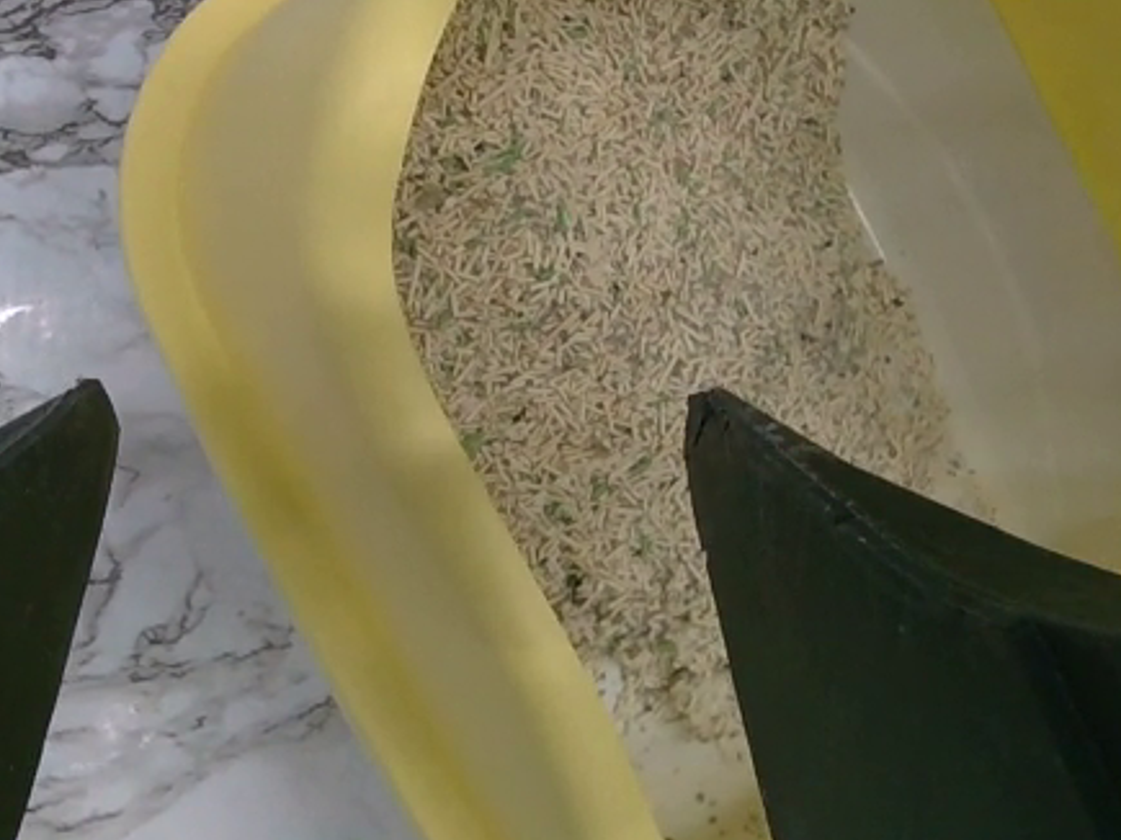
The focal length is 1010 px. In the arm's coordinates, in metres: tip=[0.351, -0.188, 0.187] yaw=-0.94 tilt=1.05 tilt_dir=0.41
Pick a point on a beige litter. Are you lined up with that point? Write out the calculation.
Beige litter: pixel (630, 233)
Spot straight below the gripper: (348, 411)
Offset right in the image ~ 0.126 m
Offset up in the image ~ 0.059 m
Image right, in the arm's axes = (cos(yaw), sin(yaw)) = (cos(-0.94), sin(-0.94)) = (0.590, -0.808)
Image up, in the arm's axes = (-sin(yaw), cos(yaw)) = (0.808, 0.590)
Move = offset right * image right + offset up * image up = 0.126 * (0.590, -0.808) + 0.059 * (0.808, 0.590) = (0.122, -0.067) m
New position = tip + move = (0.351, -0.188) + (0.122, -0.067) = (0.473, -0.255) m
Length of the move = sqrt(0.122**2 + (-0.067)**2) = 0.139 m
Lined up (within 0.02 m)? 0.139 >= 0.02, so no
